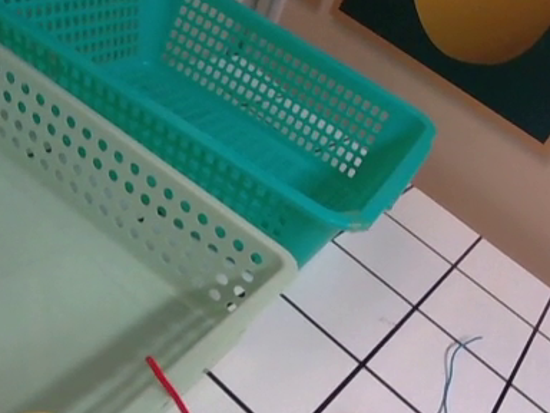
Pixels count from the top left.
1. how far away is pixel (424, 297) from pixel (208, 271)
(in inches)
about 8.7in
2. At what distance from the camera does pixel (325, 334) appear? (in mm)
about 426mm
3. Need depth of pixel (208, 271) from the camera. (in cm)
about 38.4cm
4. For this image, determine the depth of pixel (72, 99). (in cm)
about 39.8cm
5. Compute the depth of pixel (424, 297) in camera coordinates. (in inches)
about 19.9in
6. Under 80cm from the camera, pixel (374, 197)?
yes
